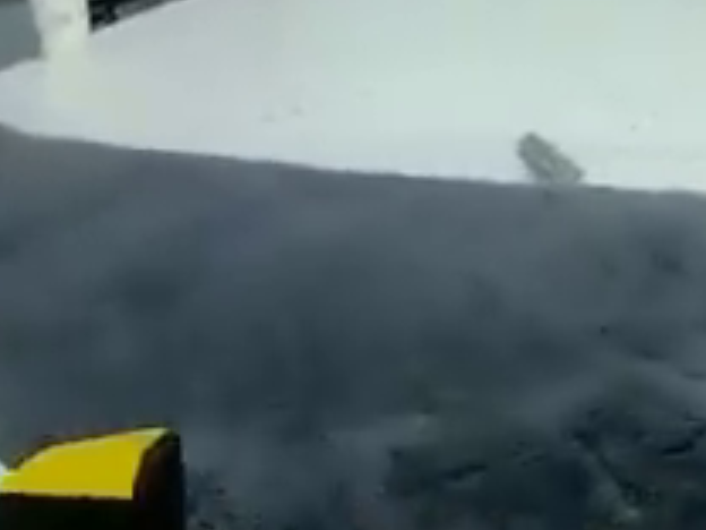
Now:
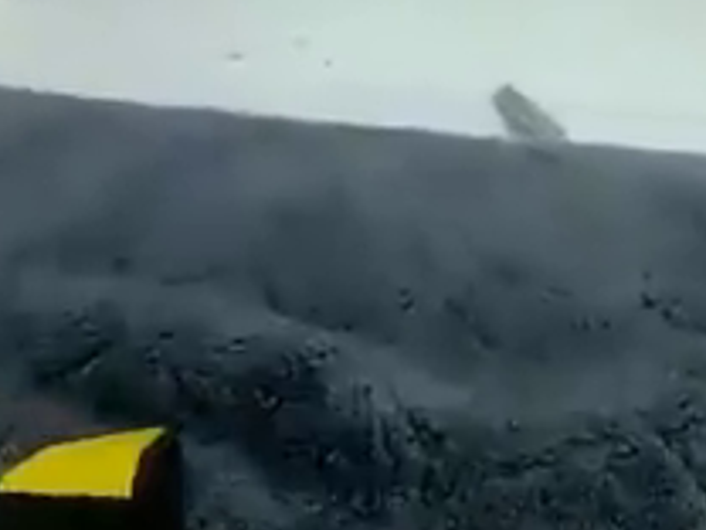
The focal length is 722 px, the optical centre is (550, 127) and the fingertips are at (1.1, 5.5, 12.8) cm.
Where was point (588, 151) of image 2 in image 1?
[595, 192]
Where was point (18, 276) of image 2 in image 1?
[95, 303]
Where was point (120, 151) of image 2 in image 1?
[189, 201]
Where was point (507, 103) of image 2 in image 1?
[529, 149]
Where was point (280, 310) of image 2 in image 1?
[309, 336]
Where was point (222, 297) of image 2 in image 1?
[263, 324]
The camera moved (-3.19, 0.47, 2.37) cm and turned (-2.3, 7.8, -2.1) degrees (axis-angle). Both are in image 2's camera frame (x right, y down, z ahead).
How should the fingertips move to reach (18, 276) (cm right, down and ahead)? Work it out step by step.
Match in image 1: (95, 303)
Lens distortion: too large to triangulate
Estimated depth: about 15.2 cm
Right of the camera: about -14.3 cm
Down from the camera: about 4.0 cm
From the fingertips = (right, down, depth) - fingertips = (-14.3, 4.0, 15.2) - (1.1, 5.5, 12.8) = (-15.4, -1.5, 2.4) cm
Is that point where the fingertips would close? no
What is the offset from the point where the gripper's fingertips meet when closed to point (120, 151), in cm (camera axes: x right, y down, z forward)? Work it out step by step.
Match in image 1: (189, 201)
Lens distortion: too large to triangulate
Estimated depth: about 22.4 cm
Right of the camera: about -15.3 cm
Down from the camera: about 0.8 cm
From the fingertips = (right, down, depth) - fingertips = (-15.3, 0.8, 22.4) - (1.1, 5.5, 12.8) = (-16.4, -4.7, 9.6) cm
Is that point where the fingertips would close? no
